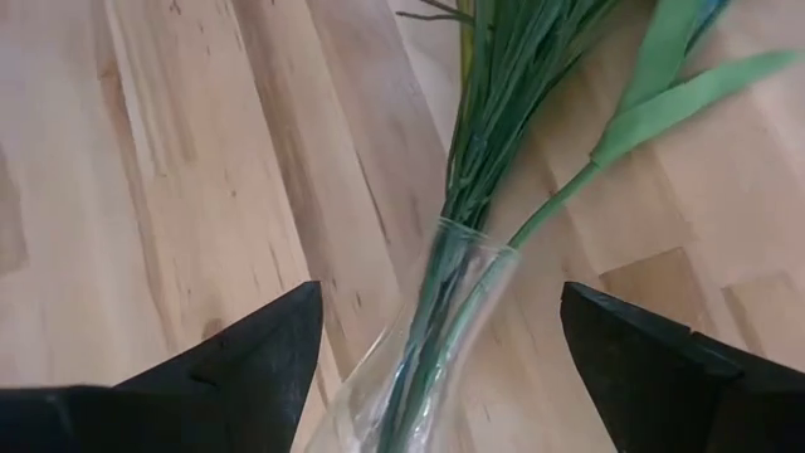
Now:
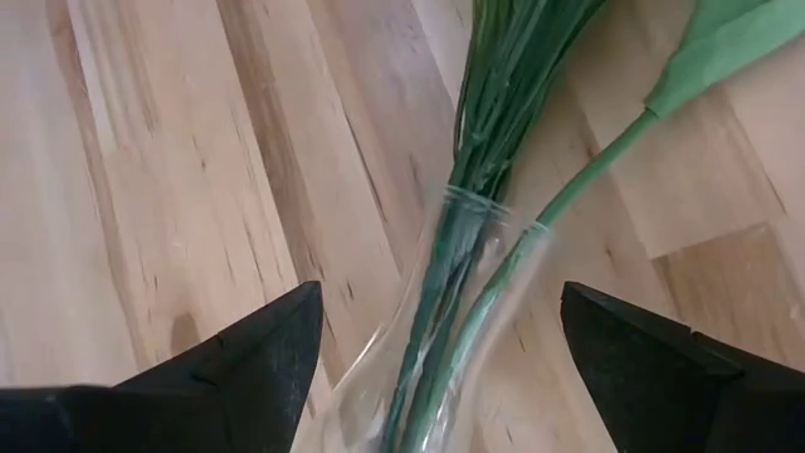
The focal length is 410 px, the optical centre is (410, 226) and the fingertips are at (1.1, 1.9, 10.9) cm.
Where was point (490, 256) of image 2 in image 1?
[473, 271]
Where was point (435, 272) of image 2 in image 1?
[430, 284]
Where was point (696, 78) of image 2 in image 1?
[626, 140]
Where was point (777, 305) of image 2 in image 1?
[689, 311]
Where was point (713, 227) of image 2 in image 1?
[643, 250]
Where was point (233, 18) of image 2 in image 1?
[263, 72]
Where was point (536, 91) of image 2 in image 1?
[508, 147]
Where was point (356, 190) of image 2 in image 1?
[364, 217]
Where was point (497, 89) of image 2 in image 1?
[478, 147]
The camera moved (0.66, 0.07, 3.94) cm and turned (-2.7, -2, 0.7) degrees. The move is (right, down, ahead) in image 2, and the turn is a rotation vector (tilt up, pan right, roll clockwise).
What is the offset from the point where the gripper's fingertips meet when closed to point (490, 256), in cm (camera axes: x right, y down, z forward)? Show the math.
Match in image 1: (473, 271)
Lens distortion: small
With the camera's turn undone = (473, 271) rotated by (2.7, 2, -0.7) degrees = (488, 251)
Disparity in y = 251 - 256 = -5 px, too small to triangulate
Depth by eye ~ 15.4 cm
Right of the camera = (x - centre x) * depth / focal length = (490 - 410) * 15.4 / 410 = 3.0 cm
Down from the camera = (y - centre y) * depth / focal length = (256 - 226) * 15.4 / 410 = 1.1 cm
From the fingertips = (right, down, depth) - fingertips = (3.0, 1.1, 15.4) - (1.1, 1.9, 10.9) = (1.9, -0.8, 4.5) cm
If I closed now, would that point be between the fingertips? no
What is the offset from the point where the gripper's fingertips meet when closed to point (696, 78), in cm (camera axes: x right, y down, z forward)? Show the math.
Match in image 1: (626, 140)
Lens distortion: small
With the camera's turn undone = (626, 140) rotated by (2.7, 2, -0.7) degrees = (646, 115)
Disparity in x = 646 - 696 = -50 px
Pixels from centre = 646 - 410 = 236 px
Depth = (focal length * move right - pixels from centre * move ahead) / disparity = (410 * 0.66 - 236 * 3.94) / (-50) = (270.6 - 929.84) / (-50) = -659.24 / (-50) = 13.2 cm
Right of the camera = (x - centre x) * depth / focal length = (696 - 410) * 13.2 / 410 = 9.2 cm
Down from the camera = (y - centre y) * depth / focal length = (78 - 226) * 13.2 / 410 = -4.8 cm
From the fingertips = (right, down, depth) - fingertips = (9.2, -4.8, 13.2) - (1.1, 1.9, 10.9) = (8.1, -6.7, 2.3) cm
If I closed now, would that point be between the fingertips? no
